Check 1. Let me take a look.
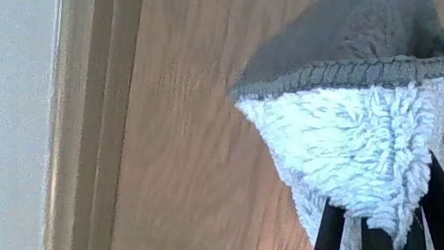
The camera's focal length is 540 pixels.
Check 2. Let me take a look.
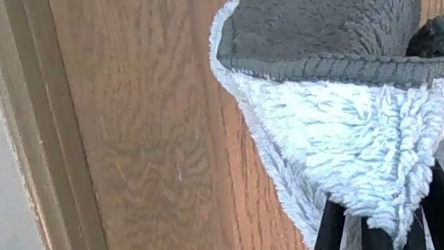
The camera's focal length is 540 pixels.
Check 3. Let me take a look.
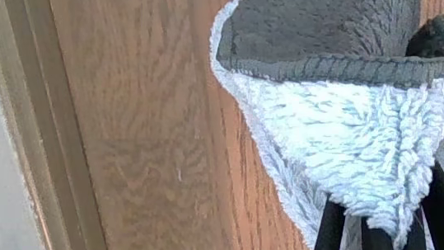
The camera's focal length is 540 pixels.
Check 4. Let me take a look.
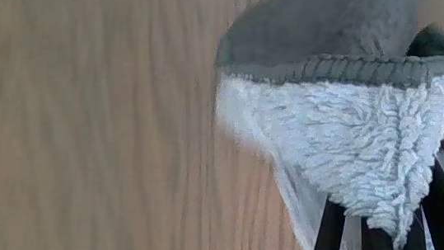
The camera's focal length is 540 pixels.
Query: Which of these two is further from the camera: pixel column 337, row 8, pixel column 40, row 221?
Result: Pixel column 40, row 221
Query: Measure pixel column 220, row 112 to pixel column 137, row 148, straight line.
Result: Approximately 48 mm
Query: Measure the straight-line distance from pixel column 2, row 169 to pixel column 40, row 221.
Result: Approximately 34 mm
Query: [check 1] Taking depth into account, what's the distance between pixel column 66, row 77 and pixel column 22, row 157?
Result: Approximately 61 mm
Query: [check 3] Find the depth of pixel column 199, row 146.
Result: Approximately 516 mm
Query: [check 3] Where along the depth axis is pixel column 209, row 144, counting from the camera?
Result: Approximately 514 mm
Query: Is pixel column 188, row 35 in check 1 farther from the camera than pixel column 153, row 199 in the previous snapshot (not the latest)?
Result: No
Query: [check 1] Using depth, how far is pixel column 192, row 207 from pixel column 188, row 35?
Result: Approximately 146 mm
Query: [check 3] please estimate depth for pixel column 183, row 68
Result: Approximately 490 mm
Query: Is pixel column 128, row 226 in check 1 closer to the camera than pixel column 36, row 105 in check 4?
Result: No
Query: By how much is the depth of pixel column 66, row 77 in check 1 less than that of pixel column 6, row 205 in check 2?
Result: 59 mm
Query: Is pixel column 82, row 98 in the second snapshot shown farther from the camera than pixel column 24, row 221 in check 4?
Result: Yes
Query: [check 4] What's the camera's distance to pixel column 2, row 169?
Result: Approximately 311 mm
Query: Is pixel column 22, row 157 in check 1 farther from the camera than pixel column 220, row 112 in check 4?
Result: Yes
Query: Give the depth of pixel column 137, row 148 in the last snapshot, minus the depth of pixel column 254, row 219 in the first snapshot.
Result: -165 mm
